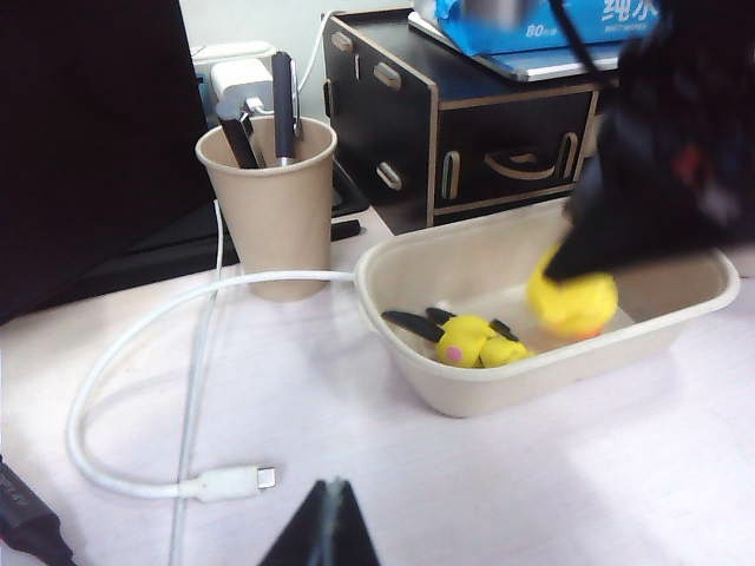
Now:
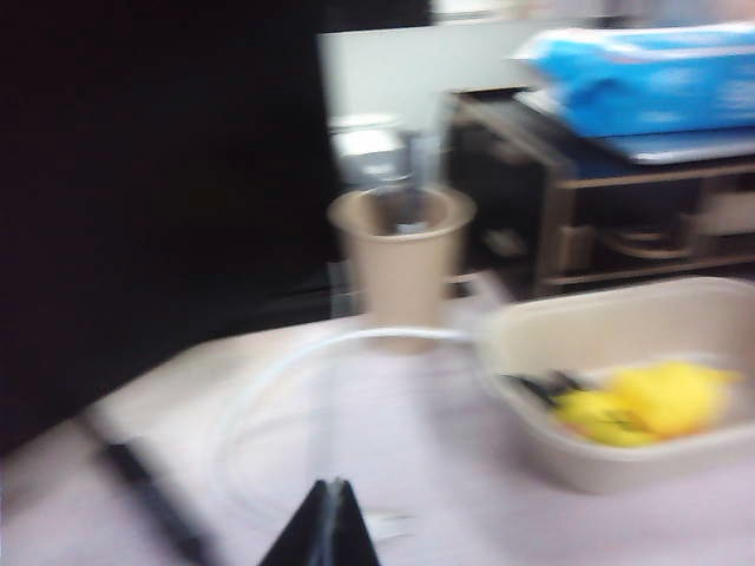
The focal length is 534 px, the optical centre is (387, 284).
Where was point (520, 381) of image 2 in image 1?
[399, 314]
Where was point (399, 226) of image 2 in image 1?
[266, 160]
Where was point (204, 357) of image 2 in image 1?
[64, 322]
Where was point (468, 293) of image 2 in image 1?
[359, 231]
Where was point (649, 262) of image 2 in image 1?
[534, 184]
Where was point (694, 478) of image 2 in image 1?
[572, 391]
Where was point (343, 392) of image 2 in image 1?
[222, 344]
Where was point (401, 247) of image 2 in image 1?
[268, 181]
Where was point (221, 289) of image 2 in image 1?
[57, 241]
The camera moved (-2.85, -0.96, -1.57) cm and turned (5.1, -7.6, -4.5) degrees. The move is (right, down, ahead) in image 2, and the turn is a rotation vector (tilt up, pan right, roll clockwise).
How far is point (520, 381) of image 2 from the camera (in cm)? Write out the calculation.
Same point in image 1: (399, 314)
Lens distortion: small
With the camera's turn undone = (399, 314) rotated by (-5.1, 7.6, 4.5) degrees = (467, 366)
Parallax in x = 467 − 520 = -53 px
Pixels from centre = 467 − 387 = 80 px
Depth = (focal length × move right − pixels from centre × move ahead) / parallax = (534 × (-2.85) − 80 × (-1.57)) / (-53) = (-1521.9 − (-125.6)) / (-53) = -1396.3 / (-53) = 26.3 cm
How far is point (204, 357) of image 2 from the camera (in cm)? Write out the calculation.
Same point in image 1: (64, 322)
Lens distortion: small
With the camera's turn undone = (64, 322) rotated by (-5.1, 7.6, 4.5) degrees = (148, 345)
Parallax in x = 148 − 204 = -56 px
Pixels from centre = 148 − 387 = -239 px
Depth = (focal length × move right − pixels from centre × move ahead) / parallax = (534 × (-2.85) − (-239) × (-1.57)) / (-56) = (-1521.9 − 375.23) / (-56) = -1897.13 / (-56) = 33.9 cm
